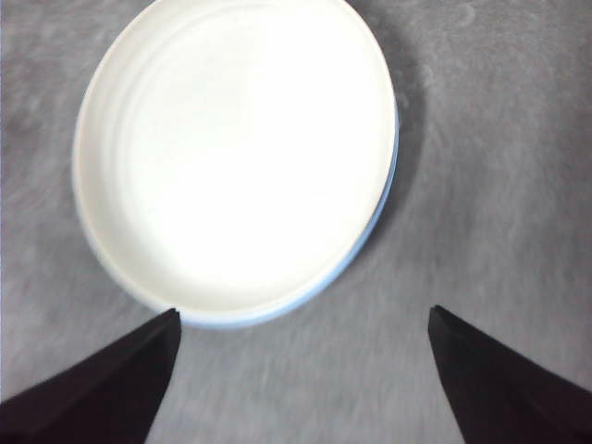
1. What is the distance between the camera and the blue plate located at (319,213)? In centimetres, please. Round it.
The camera is 24 cm from the blue plate located at (319,213).
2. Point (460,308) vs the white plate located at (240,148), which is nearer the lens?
Point (460,308).
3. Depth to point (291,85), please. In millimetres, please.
Depth: 264 mm.
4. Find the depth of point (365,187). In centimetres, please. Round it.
Depth: 23 cm.
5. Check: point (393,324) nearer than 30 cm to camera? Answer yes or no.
Yes
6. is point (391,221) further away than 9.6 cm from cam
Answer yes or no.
Yes
